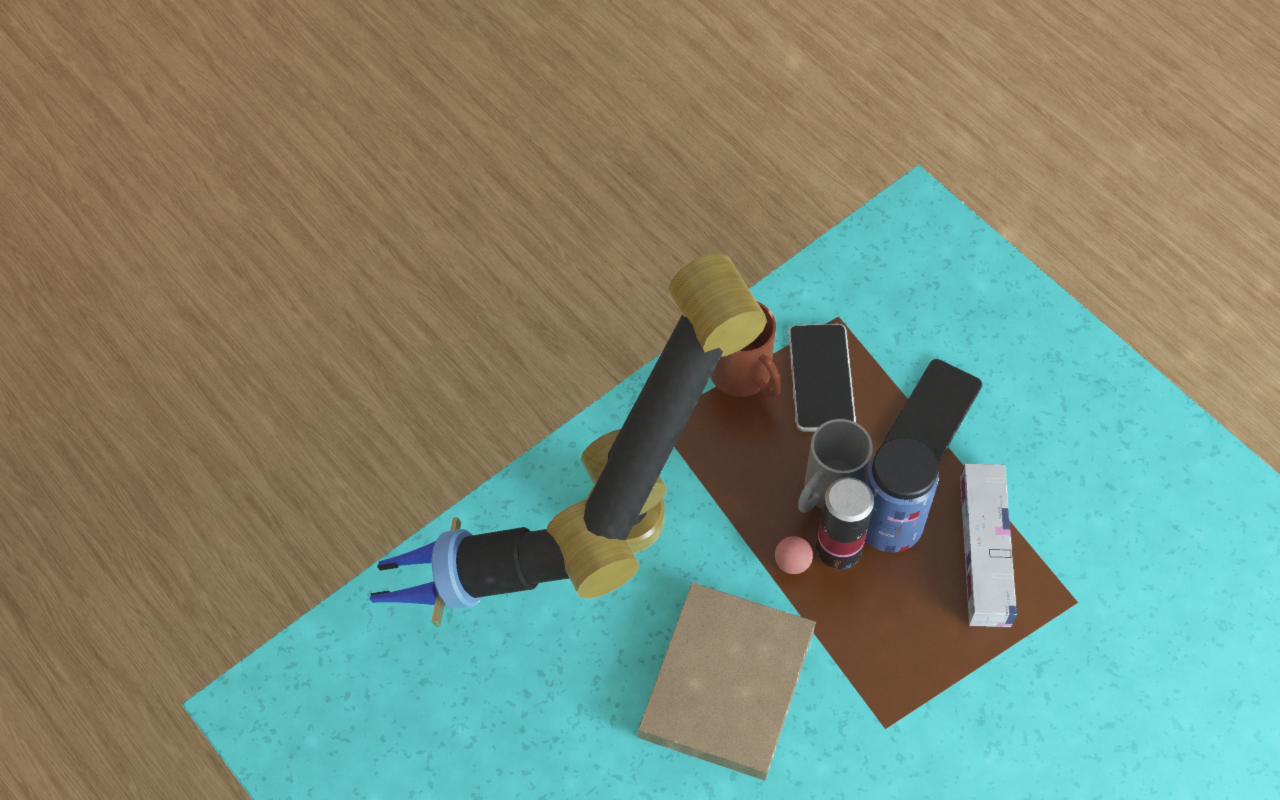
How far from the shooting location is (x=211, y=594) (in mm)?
2595

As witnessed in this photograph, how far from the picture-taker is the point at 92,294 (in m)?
2.866

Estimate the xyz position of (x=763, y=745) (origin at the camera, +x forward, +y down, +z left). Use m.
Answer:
(1.820, 0.368, -0.131)

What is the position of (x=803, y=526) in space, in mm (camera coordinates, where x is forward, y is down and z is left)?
(1979, 146, -189)

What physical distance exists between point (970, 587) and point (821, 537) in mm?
176

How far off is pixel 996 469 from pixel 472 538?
62.3 cm

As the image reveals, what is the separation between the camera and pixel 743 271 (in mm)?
2876

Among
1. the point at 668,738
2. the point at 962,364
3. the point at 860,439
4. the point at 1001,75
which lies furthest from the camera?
the point at 1001,75

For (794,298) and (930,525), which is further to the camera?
(794,298)

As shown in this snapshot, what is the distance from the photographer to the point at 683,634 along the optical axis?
6.177 feet

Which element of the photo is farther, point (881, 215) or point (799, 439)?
point (881, 215)

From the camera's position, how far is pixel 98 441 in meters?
2.728

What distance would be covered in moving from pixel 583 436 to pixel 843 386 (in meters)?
0.319

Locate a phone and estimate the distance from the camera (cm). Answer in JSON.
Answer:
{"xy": [820, 375], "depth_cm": 206.9}

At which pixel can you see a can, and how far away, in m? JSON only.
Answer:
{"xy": [844, 522], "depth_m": 1.842}

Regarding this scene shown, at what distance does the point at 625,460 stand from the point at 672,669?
297mm

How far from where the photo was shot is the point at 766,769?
1807mm

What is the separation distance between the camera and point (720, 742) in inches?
71.72

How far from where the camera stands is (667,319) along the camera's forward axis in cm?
283.1
